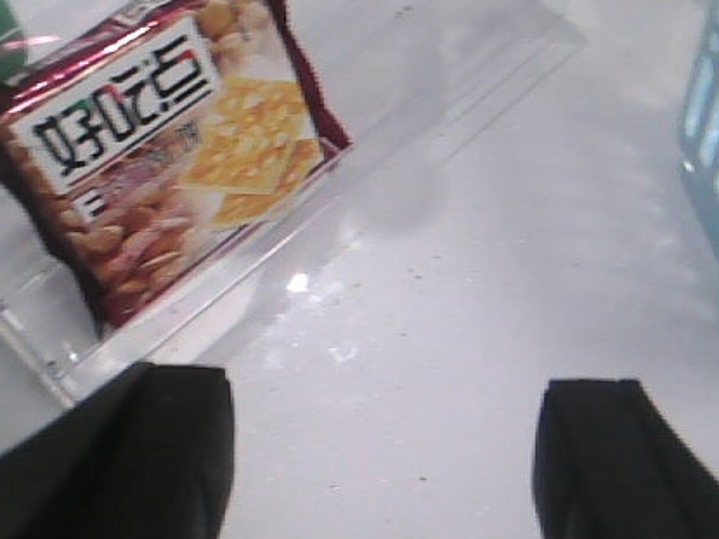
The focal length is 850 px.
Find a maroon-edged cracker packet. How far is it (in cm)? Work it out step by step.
Pixel: (158, 137)
Edges: (34, 223), (297, 43)
Span in the image = √((297 − 34)² + (223 − 43)²) = 319 px
Actual span ≈ 13.9 cm
Depth = focal length × actual span / span in the image = 850 × 13.9 / 319 = 37.0 cm
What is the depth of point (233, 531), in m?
0.355
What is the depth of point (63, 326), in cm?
40.5
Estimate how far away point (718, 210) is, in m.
0.409
